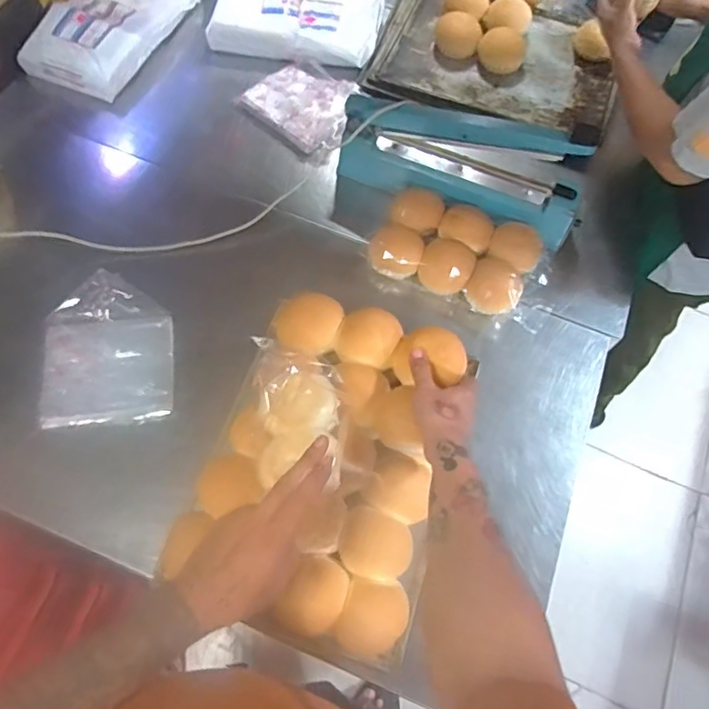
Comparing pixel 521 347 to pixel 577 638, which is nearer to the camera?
pixel 521 347

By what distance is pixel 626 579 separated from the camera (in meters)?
1.487

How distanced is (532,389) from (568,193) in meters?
0.339

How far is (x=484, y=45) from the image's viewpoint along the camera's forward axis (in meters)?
1.123

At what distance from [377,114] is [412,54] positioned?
325 mm

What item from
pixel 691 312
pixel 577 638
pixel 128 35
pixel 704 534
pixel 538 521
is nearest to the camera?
pixel 538 521

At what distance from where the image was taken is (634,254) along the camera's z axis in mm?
1061

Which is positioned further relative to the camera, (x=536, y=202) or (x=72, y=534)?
(x=536, y=202)

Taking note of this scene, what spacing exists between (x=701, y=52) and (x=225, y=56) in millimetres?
852

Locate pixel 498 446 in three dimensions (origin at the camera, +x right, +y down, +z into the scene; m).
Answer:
(0.213, 0.137, 0.825)

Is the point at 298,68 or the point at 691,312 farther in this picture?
the point at 691,312

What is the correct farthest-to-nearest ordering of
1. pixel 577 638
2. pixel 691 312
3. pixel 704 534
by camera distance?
pixel 691 312 → pixel 704 534 → pixel 577 638

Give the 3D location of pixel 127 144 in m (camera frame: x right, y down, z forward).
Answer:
(-0.449, -0.417, 1.104)

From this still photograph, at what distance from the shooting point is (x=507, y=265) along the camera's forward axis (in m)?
0.929

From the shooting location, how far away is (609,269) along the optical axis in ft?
3.249

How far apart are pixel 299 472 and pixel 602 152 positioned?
3.196ft

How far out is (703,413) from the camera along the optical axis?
1674mm

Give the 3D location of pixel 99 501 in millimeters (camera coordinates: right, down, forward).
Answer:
(-362, 208, 791)

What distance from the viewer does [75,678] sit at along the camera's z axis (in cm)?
38.9

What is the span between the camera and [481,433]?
838 mm

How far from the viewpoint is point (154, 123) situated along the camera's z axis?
3.649 ft

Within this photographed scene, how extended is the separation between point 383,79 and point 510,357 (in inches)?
24.82

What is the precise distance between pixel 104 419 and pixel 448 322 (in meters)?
0.553
